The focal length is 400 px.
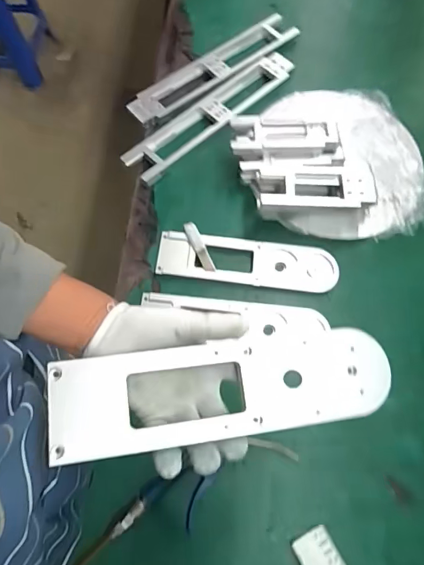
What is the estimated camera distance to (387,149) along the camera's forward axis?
73.3 cm

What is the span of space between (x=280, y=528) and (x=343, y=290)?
36.1 centimetres

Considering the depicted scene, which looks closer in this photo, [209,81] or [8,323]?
[8,323]

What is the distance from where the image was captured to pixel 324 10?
0.88 m

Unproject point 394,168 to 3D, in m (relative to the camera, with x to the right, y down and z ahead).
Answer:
(0.328, -0.205, 0.720)

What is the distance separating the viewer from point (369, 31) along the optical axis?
86.3 cm

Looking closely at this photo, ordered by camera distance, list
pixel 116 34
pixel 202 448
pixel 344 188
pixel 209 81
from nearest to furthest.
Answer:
1. pixel 202 448
2. pixel 344 188
3. pixel 209 81
4. pixel 116 34

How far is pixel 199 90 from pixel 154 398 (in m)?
0.63

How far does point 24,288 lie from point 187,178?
46.0 cm

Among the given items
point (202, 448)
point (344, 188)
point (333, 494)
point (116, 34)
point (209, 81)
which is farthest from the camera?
point (116, 34)

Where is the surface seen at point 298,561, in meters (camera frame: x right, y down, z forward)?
(0.111, 0.356, 0.511)

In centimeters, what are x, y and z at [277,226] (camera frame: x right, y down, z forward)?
(11.7, -10.0, 71.3)

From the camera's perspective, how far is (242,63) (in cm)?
80.1

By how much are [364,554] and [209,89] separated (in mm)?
798

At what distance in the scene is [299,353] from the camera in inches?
14.74

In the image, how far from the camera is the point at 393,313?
0.65 m

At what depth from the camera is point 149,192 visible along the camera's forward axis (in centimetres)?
72.0

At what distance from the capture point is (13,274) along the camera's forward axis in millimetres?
336

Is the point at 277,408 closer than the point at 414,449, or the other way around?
the point at 277,408

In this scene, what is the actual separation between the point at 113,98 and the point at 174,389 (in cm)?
181.6

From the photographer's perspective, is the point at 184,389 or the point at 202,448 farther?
the point at 184,389

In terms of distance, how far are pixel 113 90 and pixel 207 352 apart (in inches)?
70.72

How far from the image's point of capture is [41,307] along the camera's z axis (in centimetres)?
35.1
